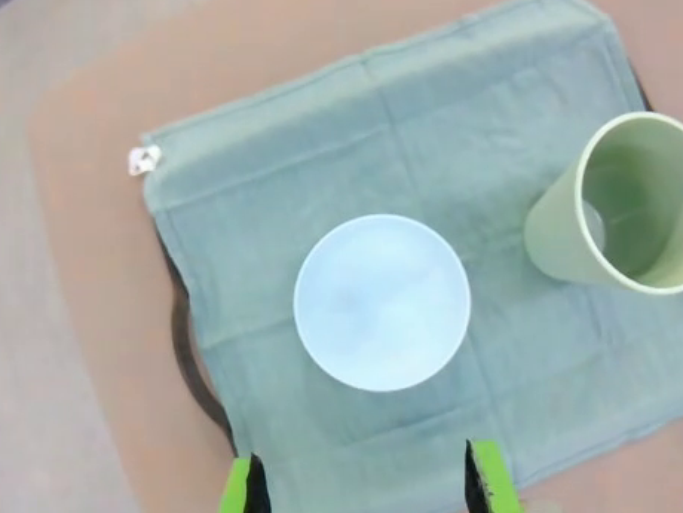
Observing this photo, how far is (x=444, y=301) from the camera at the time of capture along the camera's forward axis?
1.146 feet

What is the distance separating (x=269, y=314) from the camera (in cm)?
38.5

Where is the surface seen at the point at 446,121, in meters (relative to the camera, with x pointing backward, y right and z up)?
(-0.401, 0.080, 0.104)

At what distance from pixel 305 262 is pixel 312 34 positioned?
0.189 m

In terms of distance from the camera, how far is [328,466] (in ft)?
1.240

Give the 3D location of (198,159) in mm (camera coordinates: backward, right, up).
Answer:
(-389, -106, 73)

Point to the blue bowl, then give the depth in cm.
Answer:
[380,301], 35.4 cm

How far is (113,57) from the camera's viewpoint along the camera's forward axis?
1.348 feet

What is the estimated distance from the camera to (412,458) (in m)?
0.378

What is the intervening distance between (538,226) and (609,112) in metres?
0.150

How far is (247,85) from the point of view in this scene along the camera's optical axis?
412mm

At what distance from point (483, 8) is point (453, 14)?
2.8cm

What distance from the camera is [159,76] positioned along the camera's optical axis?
1.350 ft

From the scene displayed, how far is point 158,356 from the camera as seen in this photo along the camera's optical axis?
39.3cm

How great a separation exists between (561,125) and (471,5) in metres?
0.129
